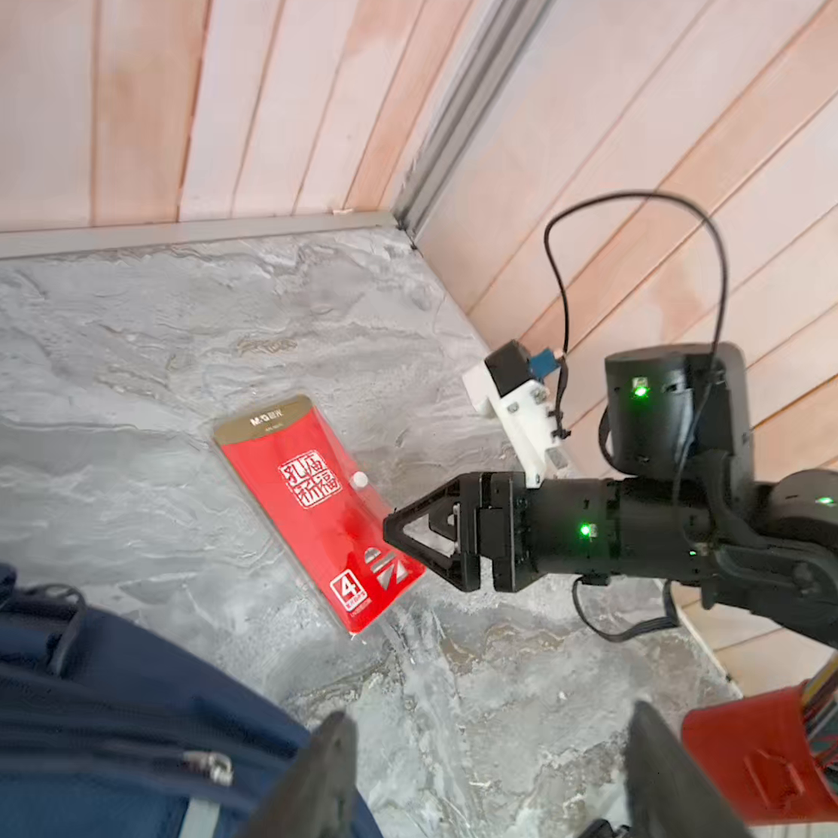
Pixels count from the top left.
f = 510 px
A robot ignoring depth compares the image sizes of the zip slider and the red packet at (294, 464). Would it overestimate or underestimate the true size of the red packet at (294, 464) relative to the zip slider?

Underestimate

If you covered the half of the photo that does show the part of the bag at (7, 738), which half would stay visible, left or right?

Right

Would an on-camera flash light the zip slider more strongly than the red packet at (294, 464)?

Yes

